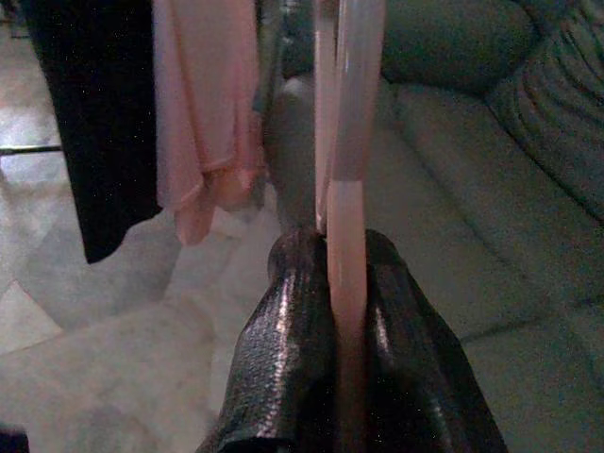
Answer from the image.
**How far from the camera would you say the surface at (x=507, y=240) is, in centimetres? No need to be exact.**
Estimated at 57 centimetres.

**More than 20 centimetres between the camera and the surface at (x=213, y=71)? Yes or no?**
Yes.

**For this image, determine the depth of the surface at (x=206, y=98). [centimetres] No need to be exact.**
Around 53 centimetres.

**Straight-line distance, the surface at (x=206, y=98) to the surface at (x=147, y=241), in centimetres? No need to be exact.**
Straight line: 50 centimetres.

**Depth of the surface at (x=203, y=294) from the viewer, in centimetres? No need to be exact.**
85 centimetres.

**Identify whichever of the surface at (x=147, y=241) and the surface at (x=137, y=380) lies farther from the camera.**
Farther: the surface at (x=147, y=241)

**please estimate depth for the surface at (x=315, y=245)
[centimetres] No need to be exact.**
I'd estimate 7 centimetres.

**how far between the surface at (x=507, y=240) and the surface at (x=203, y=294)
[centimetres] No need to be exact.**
Somewhere around 62 centimetres.

